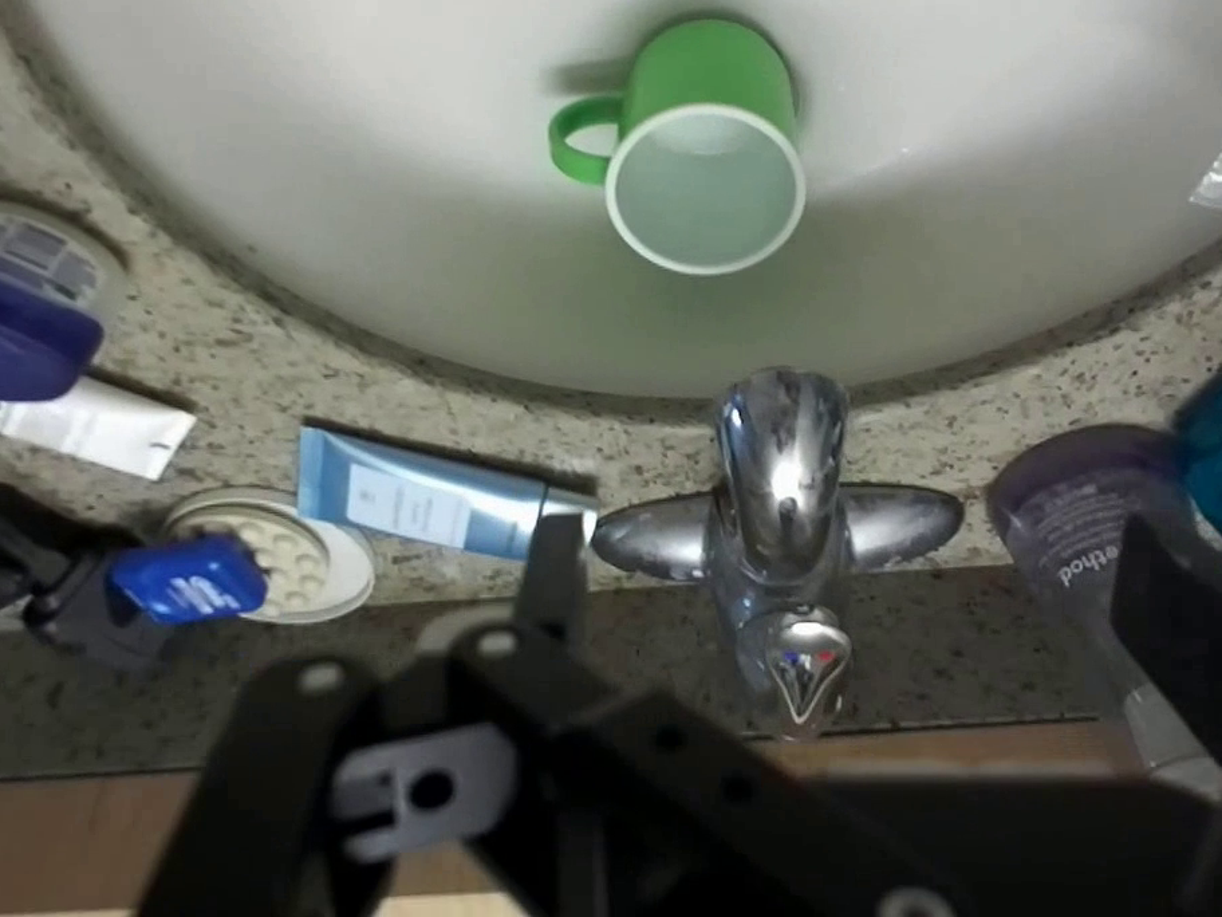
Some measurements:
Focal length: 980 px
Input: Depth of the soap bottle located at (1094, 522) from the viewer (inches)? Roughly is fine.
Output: about 15 inches
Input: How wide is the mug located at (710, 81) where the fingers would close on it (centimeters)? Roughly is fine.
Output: about 9 centimeters
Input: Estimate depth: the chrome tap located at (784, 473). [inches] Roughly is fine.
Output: about 12 inches
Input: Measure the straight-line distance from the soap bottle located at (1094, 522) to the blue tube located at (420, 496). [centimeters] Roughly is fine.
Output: about 26 centimeters
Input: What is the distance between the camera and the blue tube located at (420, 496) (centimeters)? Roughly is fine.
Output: about 39 centimeters
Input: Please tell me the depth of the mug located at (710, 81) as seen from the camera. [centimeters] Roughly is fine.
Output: about 36 centimeters
